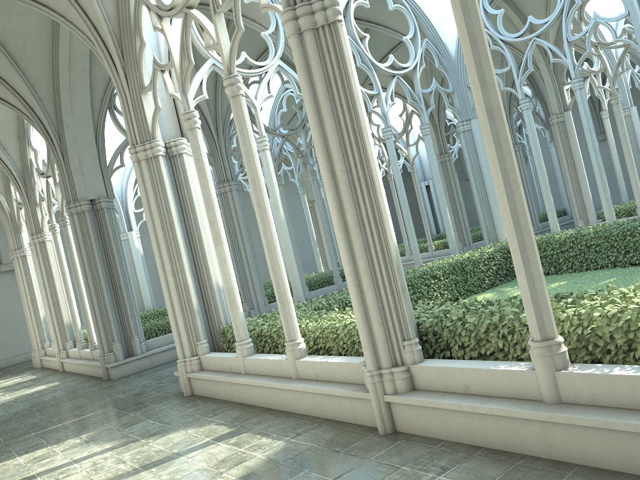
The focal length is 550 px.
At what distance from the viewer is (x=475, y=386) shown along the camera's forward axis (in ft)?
14.8

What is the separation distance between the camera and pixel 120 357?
40.6 feet

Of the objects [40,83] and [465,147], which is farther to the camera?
[465,147]

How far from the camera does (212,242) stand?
9417 mm

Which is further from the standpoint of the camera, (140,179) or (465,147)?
(465,147)

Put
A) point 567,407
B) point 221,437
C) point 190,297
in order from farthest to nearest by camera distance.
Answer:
1. point 190,297
2. point 221,437
3. point 567,407

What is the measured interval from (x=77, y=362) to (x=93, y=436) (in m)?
7.55

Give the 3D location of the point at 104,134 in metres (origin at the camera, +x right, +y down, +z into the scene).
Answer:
(-5.18, -2.54, 13.30)

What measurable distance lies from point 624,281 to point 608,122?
11.5 metres

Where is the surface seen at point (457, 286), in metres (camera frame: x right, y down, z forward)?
(2.81, 0.95, 11.35)

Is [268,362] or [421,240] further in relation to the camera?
[421,240]

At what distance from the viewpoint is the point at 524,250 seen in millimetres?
3980

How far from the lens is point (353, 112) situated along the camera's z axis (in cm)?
512

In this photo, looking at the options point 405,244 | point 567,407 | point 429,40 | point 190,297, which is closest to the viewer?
point 567,407

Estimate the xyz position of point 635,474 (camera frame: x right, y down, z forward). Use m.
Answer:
(1.96, 1.46, 3.44)

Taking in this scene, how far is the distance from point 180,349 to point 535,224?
1838 centimetres

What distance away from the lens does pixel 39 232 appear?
53.0 feet

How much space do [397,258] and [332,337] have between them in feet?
6.42

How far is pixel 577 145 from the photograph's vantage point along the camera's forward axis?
54.7ft

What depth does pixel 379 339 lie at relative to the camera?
16.9 feet

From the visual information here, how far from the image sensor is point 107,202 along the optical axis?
12816 millimetres

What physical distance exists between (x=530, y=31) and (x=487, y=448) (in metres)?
15.2

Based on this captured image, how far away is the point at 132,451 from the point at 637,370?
5.38 meters
